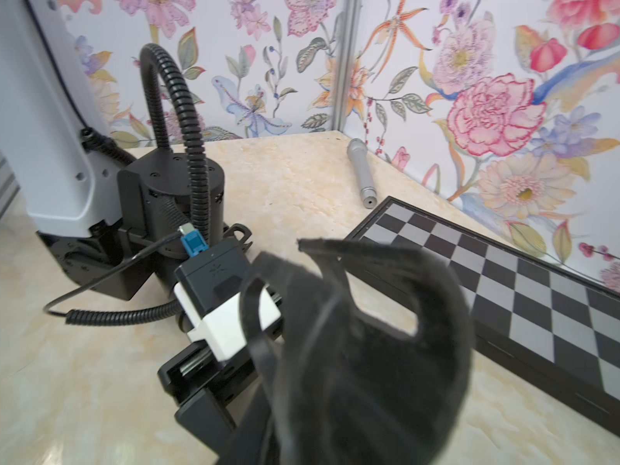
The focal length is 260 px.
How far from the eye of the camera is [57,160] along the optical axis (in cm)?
17.2

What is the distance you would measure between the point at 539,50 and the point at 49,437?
26.63 inches

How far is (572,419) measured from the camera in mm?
241

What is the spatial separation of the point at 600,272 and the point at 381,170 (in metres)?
0.385

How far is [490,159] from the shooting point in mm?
452

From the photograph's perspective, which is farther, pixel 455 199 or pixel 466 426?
pixel 455 199

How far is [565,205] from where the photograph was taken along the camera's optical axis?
0.379 meters

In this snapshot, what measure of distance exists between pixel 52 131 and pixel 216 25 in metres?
0.546

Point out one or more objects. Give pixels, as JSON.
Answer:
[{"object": "clip", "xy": [354, 342]}]

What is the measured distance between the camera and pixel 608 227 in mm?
347

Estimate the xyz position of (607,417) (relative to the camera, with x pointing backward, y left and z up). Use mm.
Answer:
(-225, -257, -149)

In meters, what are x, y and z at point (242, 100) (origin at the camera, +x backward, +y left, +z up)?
(-0.668, 0.174, 0.320)

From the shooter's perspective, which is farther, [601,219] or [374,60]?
[374,60]

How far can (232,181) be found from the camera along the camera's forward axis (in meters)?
0.501

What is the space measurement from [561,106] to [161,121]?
0.504 metres

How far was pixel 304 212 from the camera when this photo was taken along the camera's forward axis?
44.3 cm

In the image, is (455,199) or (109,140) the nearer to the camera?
(109,140)

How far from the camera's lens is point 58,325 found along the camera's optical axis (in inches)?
10.63
